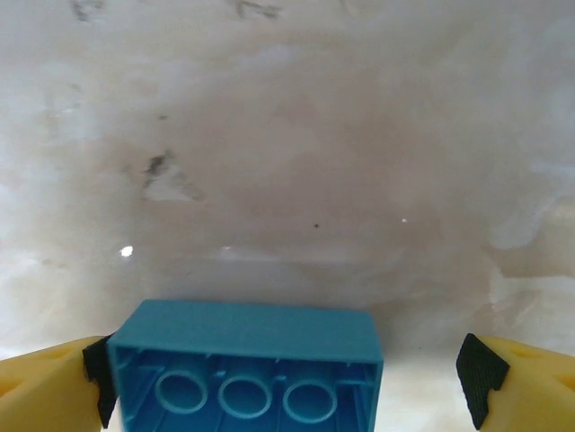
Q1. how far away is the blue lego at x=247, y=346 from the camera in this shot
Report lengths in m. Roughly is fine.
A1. 0.08 metres

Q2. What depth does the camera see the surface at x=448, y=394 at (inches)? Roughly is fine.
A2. 4 inches

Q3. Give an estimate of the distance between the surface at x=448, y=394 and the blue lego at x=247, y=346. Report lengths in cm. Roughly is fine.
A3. 7 centimetres

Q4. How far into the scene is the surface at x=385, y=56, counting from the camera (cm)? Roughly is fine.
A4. 8 centimetres

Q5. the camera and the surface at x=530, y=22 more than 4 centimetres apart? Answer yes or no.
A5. yes

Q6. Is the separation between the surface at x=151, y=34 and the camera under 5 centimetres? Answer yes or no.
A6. no

